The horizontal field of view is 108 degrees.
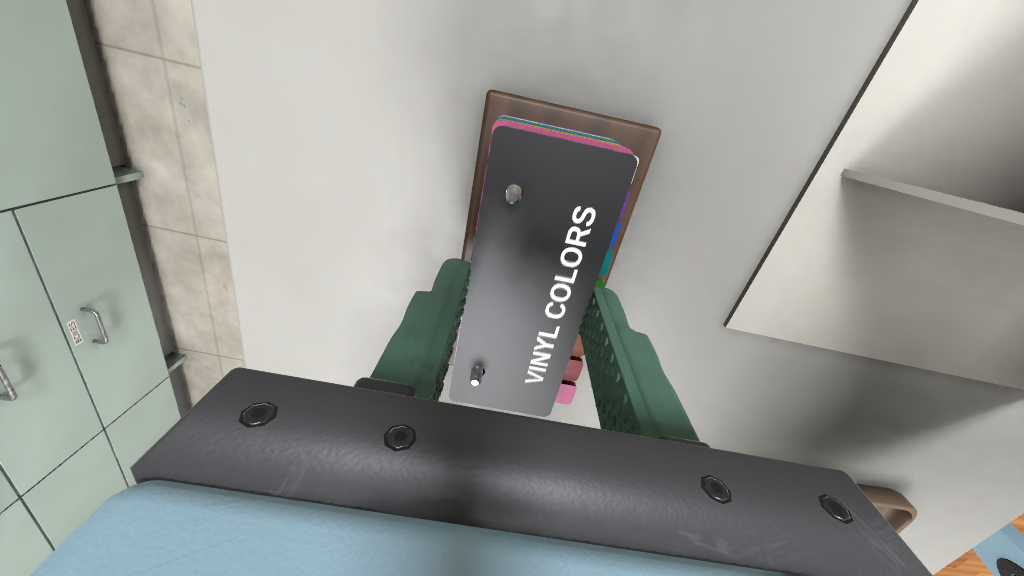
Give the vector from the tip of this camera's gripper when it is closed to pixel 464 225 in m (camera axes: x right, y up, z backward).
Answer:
(-0.029, 0.033, -0.027)

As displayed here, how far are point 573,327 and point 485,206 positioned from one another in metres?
0.060

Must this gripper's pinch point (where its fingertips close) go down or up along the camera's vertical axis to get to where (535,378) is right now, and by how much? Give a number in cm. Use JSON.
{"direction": "down", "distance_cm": 3.7}

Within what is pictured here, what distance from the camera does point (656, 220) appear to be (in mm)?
175

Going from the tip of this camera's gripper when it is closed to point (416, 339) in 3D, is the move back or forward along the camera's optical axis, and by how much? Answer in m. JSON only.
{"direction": "back", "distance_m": 0.056}

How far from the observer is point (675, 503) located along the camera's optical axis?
56mm

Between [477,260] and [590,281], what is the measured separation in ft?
0.143

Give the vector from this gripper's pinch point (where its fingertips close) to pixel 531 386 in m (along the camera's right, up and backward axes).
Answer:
(0.003, -0.041, -0.016)

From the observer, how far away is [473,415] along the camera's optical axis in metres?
0.063

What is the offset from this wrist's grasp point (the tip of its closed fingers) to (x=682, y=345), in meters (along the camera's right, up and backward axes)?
(0.088, -0.029, -0.056)

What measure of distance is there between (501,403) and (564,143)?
0.115 meters

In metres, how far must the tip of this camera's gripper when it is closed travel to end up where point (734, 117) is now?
0.112

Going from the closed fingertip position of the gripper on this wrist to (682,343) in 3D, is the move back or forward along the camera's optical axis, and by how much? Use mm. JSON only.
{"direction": "forward", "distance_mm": 55}

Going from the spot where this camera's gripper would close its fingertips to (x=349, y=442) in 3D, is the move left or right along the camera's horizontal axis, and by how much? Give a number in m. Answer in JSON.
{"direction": "left", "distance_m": 0.029}

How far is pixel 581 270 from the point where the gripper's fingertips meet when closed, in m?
0.025

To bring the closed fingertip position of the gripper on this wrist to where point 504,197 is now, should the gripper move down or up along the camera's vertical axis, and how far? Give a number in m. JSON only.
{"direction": "up", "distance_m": 0.034}

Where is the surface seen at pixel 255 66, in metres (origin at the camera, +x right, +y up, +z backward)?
(-0.103, 0.089, -0.151)

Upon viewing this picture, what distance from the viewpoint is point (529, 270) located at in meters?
0.142

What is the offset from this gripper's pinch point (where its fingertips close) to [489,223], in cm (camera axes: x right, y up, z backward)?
(-1.4, 2.6, 1.9)

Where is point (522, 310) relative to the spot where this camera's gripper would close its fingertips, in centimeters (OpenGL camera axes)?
(-0.2, -0.6, 0.2)
